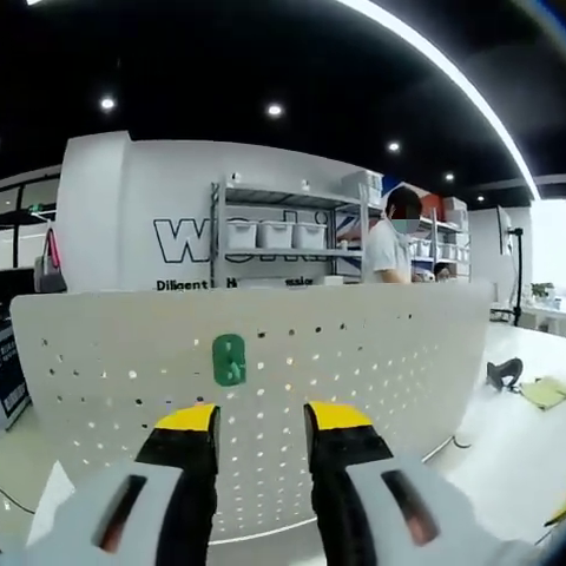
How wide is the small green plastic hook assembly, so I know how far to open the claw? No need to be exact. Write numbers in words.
one inch

